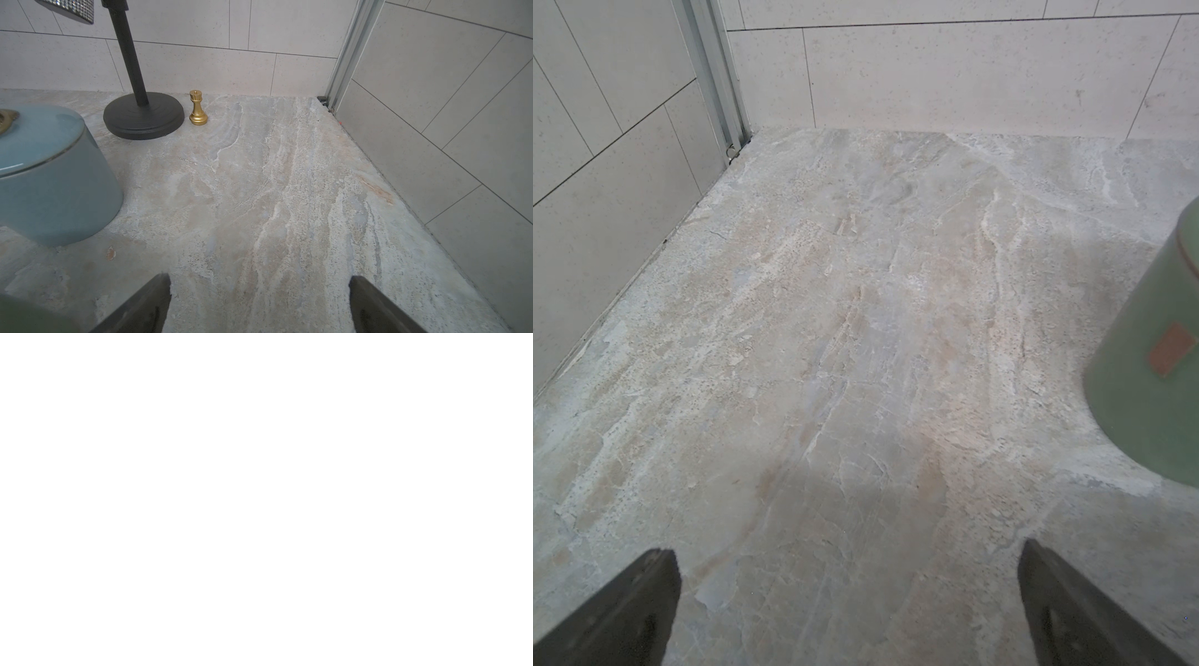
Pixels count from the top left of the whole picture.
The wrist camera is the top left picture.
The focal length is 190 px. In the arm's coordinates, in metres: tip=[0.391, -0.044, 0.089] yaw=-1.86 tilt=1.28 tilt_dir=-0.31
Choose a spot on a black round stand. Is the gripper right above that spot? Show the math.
Black round stand: at (143, 115)
Where the gripper would land: (250, 318)
Offset right in the image ≈ -0.176 m
Offset up in the image ≈ 0.230 m
Image right, in the arm's axes = (cos(yaw), sin(yaw)) = (cos(-1.86), sin(-1.86)) = (-0.285, -0.958)
Image up, in the arm's axes = (-sin(yaw), cos(yaw)) = (0.958, -0.285)
Move = offset right × image right + offset up × image up = -0.176 × (-0.285, -0.958) + 0.230 × (0.958, -0.285) = (0.271, 0.103) m
Target = tip + move = (0.391, -0.044) + (0.271, 0.103) = (0.662, 0.059) m
Distance to move = √(0.271² + 0.103²) = 0.290 m
Lined up (within 0.02 m)? 0.290 ≥ 0.02, so no
